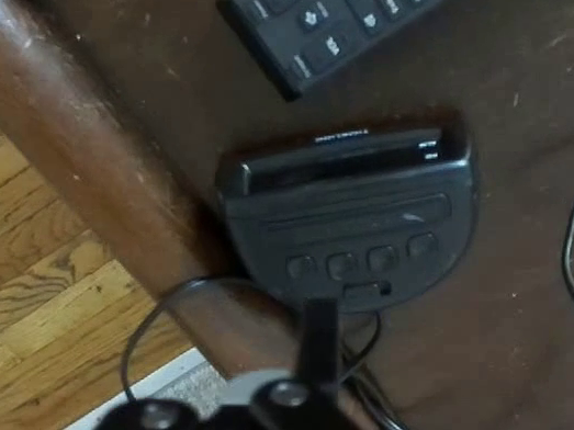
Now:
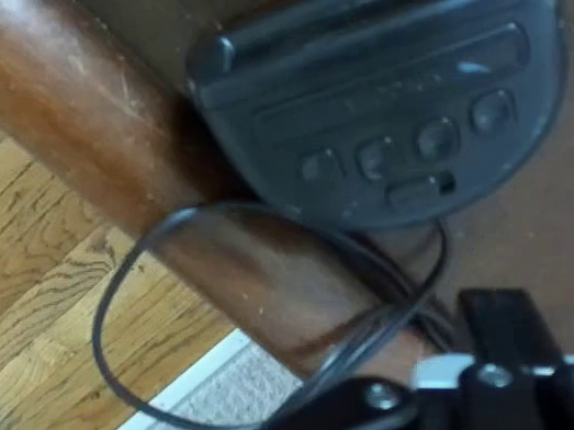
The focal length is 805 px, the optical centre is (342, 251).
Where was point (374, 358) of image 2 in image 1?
hidden
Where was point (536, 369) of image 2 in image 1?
on the gripper
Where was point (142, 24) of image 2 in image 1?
[185, 149]
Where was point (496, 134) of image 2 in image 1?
[423, 261]
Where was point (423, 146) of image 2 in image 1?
[372, 262]
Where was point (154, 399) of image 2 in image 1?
[90, 413]
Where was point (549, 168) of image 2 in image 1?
[460, 285]
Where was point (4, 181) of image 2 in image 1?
out of view
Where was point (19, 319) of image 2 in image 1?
out of view
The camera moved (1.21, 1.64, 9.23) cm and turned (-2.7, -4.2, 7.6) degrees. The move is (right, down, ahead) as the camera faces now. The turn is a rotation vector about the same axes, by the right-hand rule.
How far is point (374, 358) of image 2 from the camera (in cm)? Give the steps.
Same point in image 1: hidden, so can't triangulate
Depth by eye ~ 25.7 cm
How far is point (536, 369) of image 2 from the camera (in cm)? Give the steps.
Same point in image 1: it moves with the camera, so can't triangulate
Depth by eye ~ 13.3 cm
